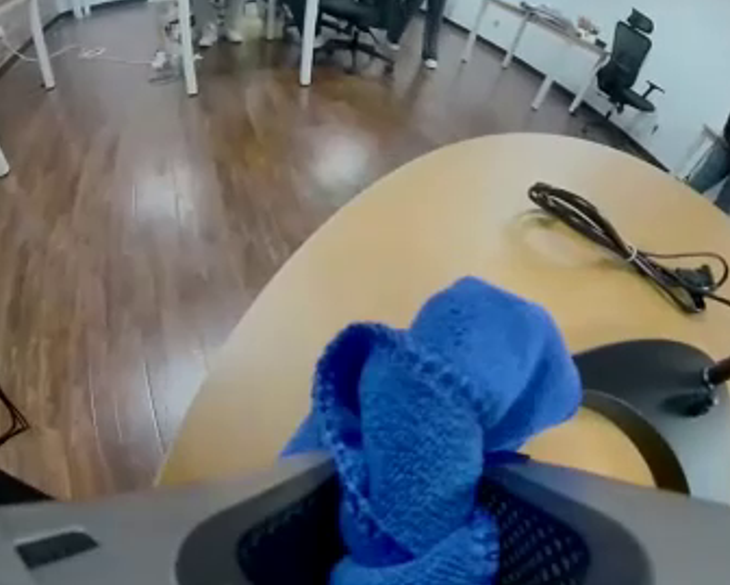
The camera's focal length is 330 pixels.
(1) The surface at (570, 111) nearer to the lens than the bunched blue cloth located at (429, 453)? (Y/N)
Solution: N.
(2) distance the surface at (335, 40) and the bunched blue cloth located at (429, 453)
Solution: Close to 3.09 m.
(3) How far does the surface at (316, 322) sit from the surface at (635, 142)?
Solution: The distance is about 4.06 m.
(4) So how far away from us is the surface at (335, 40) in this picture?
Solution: About 2.31 m.
